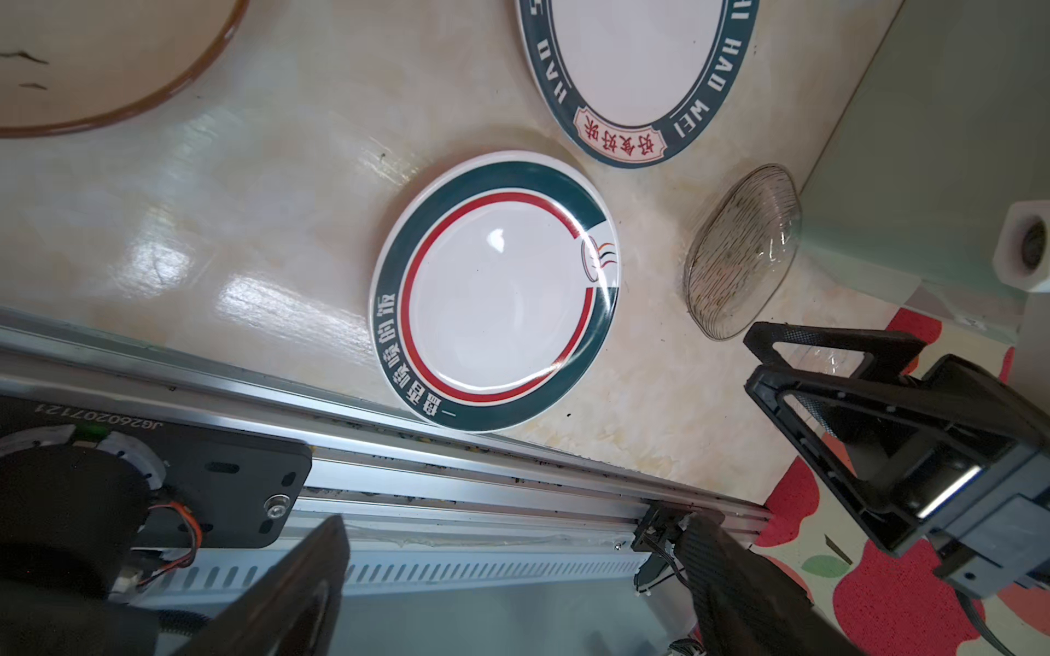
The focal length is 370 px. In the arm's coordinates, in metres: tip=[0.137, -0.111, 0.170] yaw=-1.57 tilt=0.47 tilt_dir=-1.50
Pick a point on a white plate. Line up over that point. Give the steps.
White plate: pixel (497, 271)
Spot straight below the gripper: (395, 309)
Error right in the picture ≈ 0.071 m
Error up in the picture ≈ 0.009 m
Picture right, in the arm's axes = (cos(yaw), sin(yaw)) = (cos(-1.57), sin(-1.57)) = (0.001, -1.000)
Picture up, in the arm's axes = (-sin(yaw), cos(yaw)) = (1.000, 0.001)
Move = error right × picture right + error up × picture up = 0.071 × (0.001, -1.000) + 0.009 × (1.000, 0.001) = (0.009, -0.071) m
Target = tip + move = (0.137, -0.111) + (0.009, -0.071) = (0.146, -0.182) m
Length of the move = √(0.009² + (-0.071)²) = 0.072 m
Lined up to begin with (within 0.02 m)? 0.072 ≥ 0.02, so no
